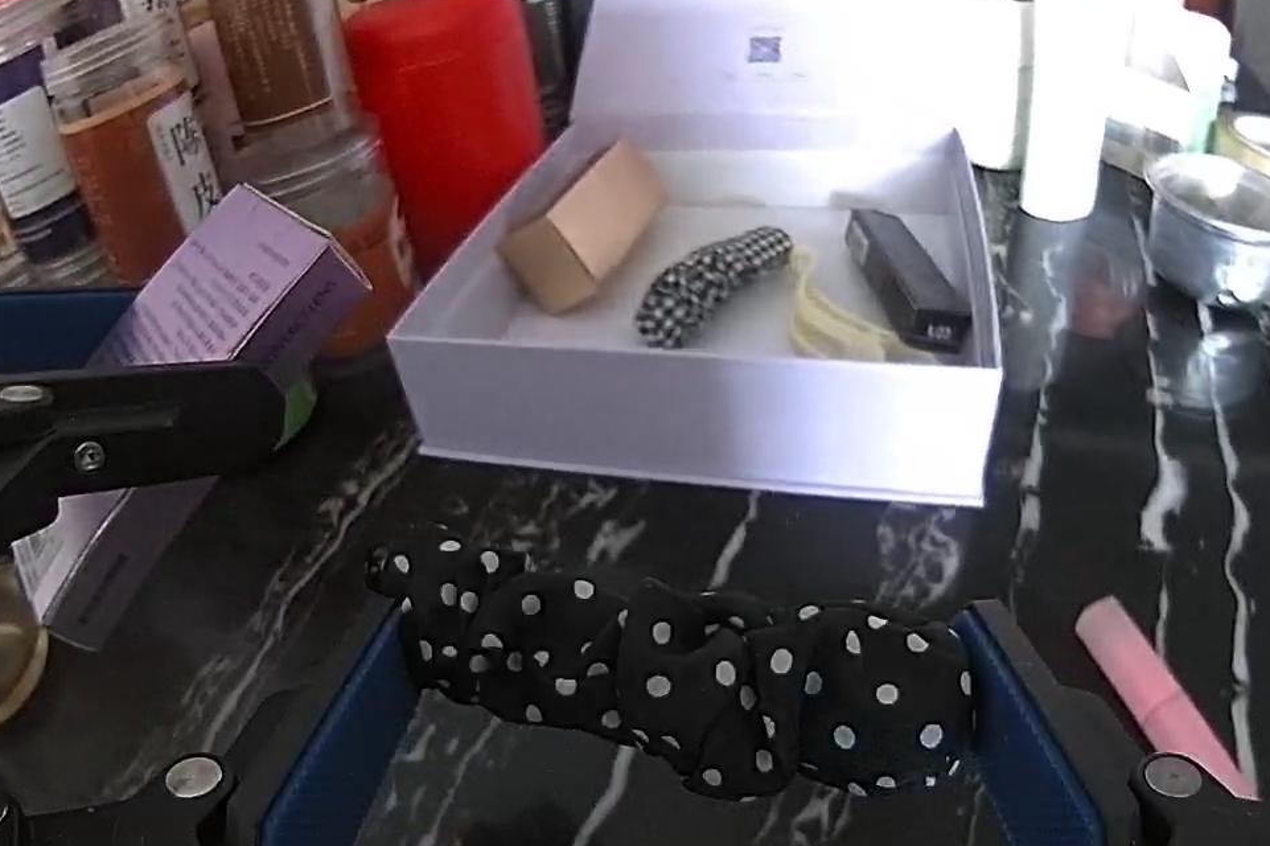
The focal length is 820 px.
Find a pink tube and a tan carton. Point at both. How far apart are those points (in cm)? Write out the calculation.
Pink tube: pixel (1158, 694), depth ≈ 19.3 cm
Tan carton: pixel (586, 237), depth ≈ 37.3 cm
Gap in the image plane ≈ 24.0 cm
Depth gap = 37.3 - 19.3 = 18.0 cm
Total distance = √(gap in the image plane² + depth gap²) = √(24.0² + 18.0²) = 30.0 cm
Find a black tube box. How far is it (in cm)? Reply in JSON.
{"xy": [905, 278], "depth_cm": 32.8}
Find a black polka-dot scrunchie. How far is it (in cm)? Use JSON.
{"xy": [687, 681], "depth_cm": 9.6}
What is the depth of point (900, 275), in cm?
32.9
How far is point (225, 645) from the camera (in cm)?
25.1
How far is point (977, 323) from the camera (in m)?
0.296
